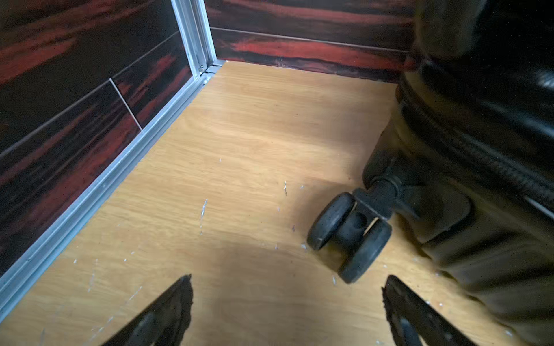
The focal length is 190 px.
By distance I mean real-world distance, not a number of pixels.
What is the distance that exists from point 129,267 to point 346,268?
0.173m

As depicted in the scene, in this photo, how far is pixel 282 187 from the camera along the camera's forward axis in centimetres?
20.7

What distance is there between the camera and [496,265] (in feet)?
0.367

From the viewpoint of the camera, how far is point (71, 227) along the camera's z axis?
19.1 centimetres

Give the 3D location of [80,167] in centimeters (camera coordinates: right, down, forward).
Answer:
(-22.6, -0.6, 22.5)

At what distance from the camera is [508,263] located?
0.349 ft

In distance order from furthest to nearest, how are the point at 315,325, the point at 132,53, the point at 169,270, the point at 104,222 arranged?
the point at 132,53, the point at 104,222, the point at 169,270, the point at 315,325

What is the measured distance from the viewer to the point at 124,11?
0.814ft

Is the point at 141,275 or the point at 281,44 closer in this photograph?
the point at 141,275

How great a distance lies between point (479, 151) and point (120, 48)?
36.5cm

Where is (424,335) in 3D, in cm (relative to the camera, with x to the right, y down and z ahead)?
(5.1, 5.3, 6.6)

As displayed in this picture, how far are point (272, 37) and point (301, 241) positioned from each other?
0.350 meters

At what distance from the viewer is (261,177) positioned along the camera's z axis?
215 millimetres

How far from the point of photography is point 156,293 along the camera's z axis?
0.487ft

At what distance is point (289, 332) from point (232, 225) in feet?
0.297

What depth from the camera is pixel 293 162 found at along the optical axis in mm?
228

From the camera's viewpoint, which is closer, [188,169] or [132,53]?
[188,169]

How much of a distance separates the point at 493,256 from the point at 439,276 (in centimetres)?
5.8

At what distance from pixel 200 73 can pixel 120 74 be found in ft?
0.471

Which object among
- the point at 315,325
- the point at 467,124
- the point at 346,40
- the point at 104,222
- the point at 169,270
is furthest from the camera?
the point at 346,40

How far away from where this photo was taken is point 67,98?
20.6cm

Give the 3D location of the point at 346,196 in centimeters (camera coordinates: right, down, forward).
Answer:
(5.6, 1.7, 15.5)

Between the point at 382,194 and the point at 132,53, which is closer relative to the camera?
the point at 382,194
